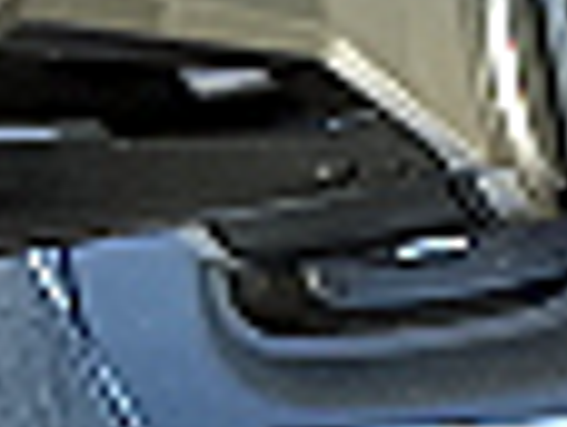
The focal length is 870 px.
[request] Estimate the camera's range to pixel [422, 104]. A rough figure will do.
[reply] 301 millimetres
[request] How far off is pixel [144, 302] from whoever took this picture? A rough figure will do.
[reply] 529 millimetres
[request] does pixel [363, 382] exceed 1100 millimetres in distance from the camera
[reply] No
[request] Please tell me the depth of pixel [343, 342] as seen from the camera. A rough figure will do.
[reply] 433 millimetres
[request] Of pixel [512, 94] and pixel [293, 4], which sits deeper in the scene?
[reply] Pixel [512, 94]
